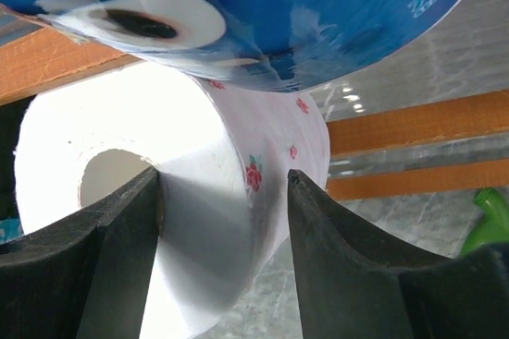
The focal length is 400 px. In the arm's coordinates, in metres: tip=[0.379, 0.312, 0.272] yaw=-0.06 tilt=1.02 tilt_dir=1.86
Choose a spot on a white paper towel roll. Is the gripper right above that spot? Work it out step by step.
White paper towel roll: pixel (222, 137)
Where the gripper would land: (224, 176)
Gap right in the image: about 0.012 m
Gap up in the image: about 0.014 m
Image right, in the arm's axes = (cos(yaw), sin(yaw)) = (cos(-0.06), sin(-0.06)) = (0.998, -0.060)
Image up, in the arm's axes = (-sin(yaw), cos(yaw)) = (0.060, 0.998)
Move = gap right * image right + gap up * image up = 0.012 * (0.998, -0.060) + 0.014 * (0.060, 0.998) = (0.013, 0.013) m
New position = tip + move = (0.379, 0.312) + (0.013, 0.013) = (0.392, 0.325) m
Length of the move = sqrt(0.013^2 + 0.013^2) = 0.018 m
Lined up (within 0.02 m)? 0.018 < 0.02, so yes
